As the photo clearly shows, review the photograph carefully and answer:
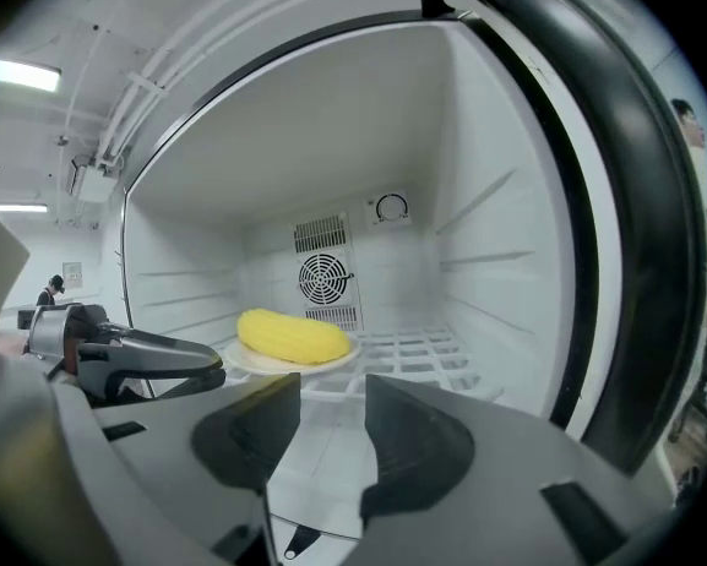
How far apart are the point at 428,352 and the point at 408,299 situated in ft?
0.330

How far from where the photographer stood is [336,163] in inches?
7.39

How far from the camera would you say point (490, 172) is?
0.087 m

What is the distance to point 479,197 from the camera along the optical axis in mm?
107

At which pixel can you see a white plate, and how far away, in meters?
[253, 362], 0.152 meters

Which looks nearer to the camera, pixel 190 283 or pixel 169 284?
pixel 169 284

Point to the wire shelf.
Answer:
[425,354]

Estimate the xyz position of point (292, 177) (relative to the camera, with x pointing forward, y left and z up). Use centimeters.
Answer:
(19.9, 7.2, 13.0)

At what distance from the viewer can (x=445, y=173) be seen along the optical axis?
0.498 ft

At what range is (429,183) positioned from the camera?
206 millimetres

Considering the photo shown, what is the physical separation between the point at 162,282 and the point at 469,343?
1.174ft

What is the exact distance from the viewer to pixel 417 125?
0.439 feet

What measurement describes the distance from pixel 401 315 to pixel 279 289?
20.4cm

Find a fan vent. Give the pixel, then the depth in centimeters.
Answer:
(326,276), 27.5 centimeters

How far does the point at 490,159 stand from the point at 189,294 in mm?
349

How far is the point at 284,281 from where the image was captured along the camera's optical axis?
30.2 centimetres

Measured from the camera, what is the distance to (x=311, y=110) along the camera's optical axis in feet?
0.362

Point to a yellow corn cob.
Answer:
[292,333]

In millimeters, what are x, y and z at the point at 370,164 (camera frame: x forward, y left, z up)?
(199, -23, 140)

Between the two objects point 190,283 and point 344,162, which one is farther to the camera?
point 190,283

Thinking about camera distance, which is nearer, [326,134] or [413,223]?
[326,134]
